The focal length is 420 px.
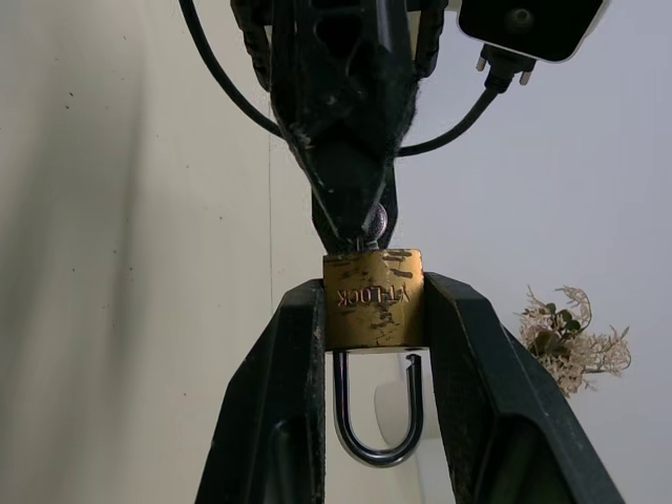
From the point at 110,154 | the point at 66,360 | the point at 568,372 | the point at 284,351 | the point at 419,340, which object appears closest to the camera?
the point at 284,351

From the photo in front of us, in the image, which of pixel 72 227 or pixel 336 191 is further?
pixel 72 227

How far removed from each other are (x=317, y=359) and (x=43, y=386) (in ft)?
0.45

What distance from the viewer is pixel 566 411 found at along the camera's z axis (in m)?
0.06

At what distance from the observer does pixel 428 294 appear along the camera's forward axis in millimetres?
94

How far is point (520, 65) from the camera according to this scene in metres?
0.15

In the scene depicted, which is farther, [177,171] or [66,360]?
[177,171]

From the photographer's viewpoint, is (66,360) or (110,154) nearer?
(66,360)

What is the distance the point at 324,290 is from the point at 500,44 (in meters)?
0.11

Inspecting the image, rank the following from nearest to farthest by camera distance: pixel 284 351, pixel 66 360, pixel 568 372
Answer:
1. pixel 284 351
2. pixel 66 360
3. pixel 568 372

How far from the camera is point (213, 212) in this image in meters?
0.30

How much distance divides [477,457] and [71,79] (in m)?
0.24

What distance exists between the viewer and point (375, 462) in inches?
4.09

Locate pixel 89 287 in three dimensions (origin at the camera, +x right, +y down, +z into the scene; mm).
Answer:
(-107, 16, 183)

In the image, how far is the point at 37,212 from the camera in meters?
0.17

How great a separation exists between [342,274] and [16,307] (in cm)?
13.1

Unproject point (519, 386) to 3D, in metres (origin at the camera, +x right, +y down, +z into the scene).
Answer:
(0.028, 0.020, 0.062)

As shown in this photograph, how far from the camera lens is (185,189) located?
0.898 ft

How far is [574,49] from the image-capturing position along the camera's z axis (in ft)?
0.43

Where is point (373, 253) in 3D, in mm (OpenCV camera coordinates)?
(10, 0, 94)

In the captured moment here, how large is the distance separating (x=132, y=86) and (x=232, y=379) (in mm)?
245

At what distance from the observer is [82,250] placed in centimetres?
18.5
